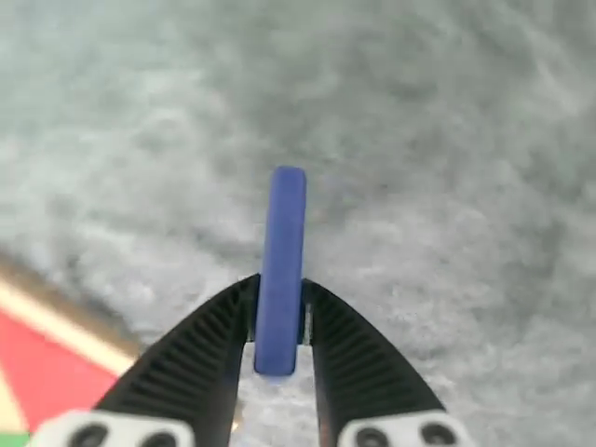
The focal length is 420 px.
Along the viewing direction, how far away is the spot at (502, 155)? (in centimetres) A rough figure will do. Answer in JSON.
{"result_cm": 13}
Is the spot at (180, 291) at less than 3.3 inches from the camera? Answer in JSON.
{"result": false}
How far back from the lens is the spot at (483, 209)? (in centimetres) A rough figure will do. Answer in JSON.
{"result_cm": 13}
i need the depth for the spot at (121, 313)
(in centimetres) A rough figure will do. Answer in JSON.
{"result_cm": 16}
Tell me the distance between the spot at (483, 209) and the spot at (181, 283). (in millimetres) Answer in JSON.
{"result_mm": 106}
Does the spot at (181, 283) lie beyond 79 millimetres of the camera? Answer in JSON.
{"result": true}
